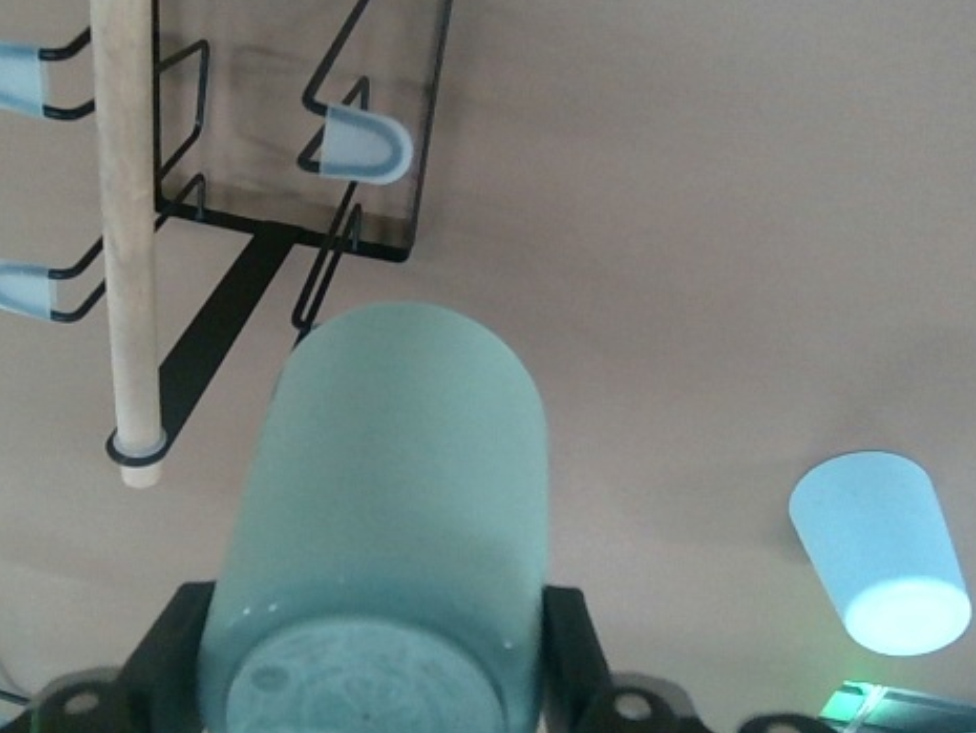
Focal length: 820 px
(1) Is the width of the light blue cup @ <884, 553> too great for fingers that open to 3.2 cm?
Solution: Yes.
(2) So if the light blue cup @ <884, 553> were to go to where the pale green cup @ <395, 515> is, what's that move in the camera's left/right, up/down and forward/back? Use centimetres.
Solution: 22.3 cm left, 7.8 cm up and 25.8 cm back.
